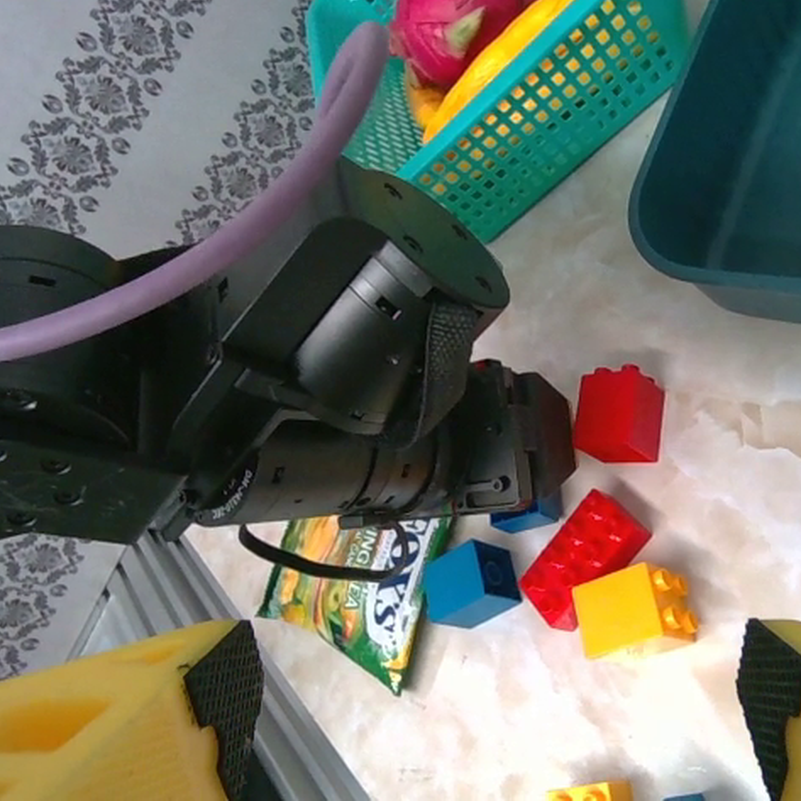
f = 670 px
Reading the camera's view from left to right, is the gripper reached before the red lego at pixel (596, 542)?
yes
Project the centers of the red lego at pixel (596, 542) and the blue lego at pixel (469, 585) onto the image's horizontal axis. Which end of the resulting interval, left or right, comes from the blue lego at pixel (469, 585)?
left
